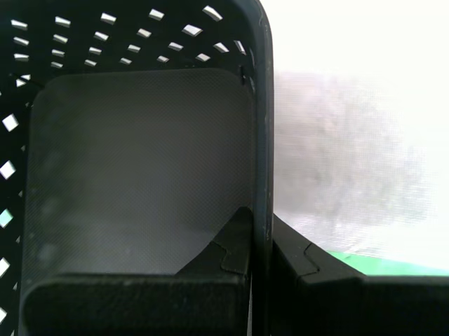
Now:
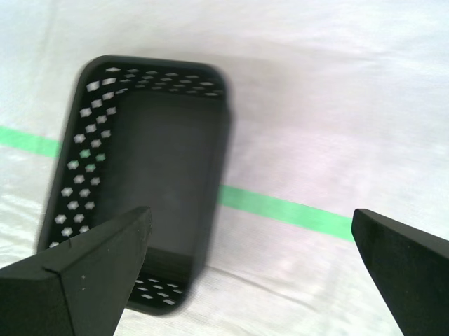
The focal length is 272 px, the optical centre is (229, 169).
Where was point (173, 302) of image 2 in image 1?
out of view
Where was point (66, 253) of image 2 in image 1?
on the gripper
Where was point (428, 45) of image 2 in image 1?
out of view
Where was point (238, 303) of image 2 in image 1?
out of view
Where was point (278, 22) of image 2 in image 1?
out of view
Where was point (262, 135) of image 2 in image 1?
[352, 147]
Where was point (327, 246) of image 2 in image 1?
out of view
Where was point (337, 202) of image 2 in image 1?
out of view
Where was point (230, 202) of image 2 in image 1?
hidden
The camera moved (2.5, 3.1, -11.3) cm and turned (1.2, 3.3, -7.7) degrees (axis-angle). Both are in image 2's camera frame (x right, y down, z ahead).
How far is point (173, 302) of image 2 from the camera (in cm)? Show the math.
Match in image 1: out of view, so can't triangulate
Depth ≈ 20.4 cm
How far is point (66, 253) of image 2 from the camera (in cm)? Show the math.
Match in image 1: it moves with the camera, so can't triangulate
Depth ≈ 6.5 cm
